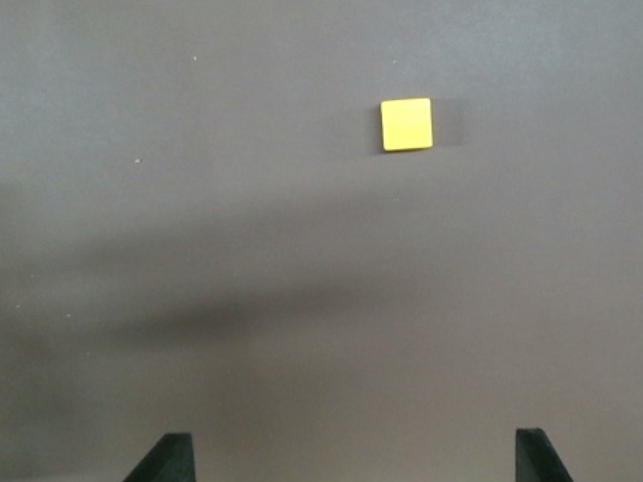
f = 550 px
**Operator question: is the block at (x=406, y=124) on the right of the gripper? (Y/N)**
Y.

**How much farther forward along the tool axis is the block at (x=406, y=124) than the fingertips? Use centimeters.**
42.2 cm.

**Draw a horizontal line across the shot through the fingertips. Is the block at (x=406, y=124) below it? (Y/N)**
N.

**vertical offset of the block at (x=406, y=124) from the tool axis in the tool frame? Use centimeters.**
Up 13.2 cm.

